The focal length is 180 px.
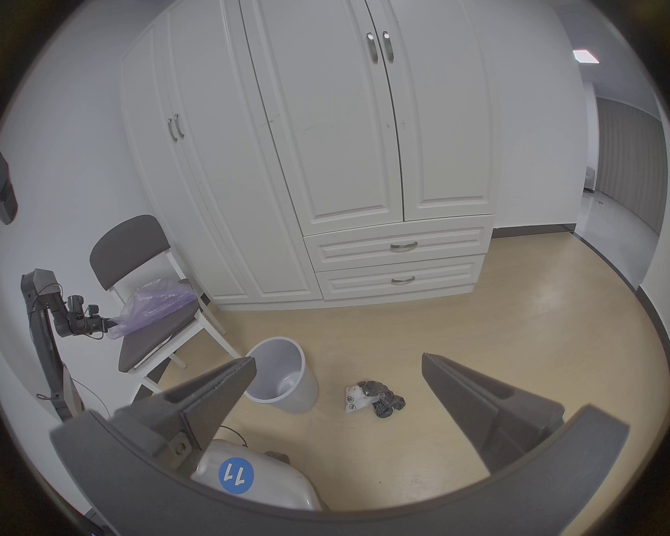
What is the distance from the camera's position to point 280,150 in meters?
0.536

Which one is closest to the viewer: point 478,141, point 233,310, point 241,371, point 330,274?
point 241,371

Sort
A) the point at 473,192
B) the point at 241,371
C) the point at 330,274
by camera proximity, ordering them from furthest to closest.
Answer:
the point at 330,274 > the point at 473,192 > the point at 241,371

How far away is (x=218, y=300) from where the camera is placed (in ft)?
3.457

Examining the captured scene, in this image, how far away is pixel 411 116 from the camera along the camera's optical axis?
1.419 feet

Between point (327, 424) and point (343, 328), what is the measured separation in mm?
431

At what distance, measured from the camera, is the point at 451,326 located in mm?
720

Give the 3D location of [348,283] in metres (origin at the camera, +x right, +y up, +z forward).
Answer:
(0.062, -0.073, 0.858)

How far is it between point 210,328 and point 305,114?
797 millimetres

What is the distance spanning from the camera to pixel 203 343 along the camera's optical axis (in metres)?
0.918

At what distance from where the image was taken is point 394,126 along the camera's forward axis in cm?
46.0

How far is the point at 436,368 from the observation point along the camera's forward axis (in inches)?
3.00

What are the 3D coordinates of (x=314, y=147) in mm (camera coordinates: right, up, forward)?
(-67, 396, 525)

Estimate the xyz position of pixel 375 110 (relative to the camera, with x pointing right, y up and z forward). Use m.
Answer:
(0.123, 0.483, 0.438)

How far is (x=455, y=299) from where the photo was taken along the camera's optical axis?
2.732ft

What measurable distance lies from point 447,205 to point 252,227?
0.785m

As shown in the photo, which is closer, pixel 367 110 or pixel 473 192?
pixel 367 110

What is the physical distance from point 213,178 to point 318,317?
81.9 cm

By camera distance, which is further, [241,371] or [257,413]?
[257,413]

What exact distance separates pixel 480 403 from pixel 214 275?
3.757 feet

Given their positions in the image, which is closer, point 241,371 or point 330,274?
point 241,371

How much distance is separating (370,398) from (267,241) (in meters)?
0.729

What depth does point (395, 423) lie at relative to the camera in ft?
1.558
